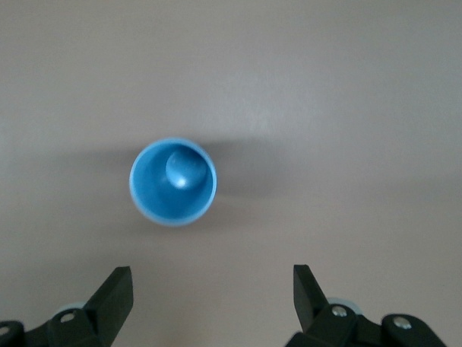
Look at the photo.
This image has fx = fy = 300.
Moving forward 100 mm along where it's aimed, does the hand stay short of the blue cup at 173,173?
yes

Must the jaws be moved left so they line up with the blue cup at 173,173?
yes

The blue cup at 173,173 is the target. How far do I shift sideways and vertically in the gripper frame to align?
left 65 mm / up 22 mm

